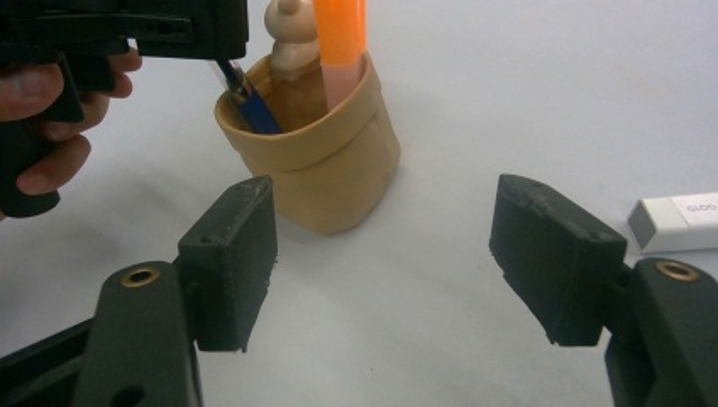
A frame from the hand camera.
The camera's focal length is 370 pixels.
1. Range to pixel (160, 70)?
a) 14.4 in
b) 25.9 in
a) 14.4 in
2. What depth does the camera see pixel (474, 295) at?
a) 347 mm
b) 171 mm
b) 171 mm
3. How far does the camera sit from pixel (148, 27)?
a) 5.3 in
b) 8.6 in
a) 5.3 in
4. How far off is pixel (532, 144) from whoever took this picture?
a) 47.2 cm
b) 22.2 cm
b) 22.2 cm
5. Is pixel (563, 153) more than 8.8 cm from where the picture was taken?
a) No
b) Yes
b) Yes
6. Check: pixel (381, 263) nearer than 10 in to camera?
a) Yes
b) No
a) Yes
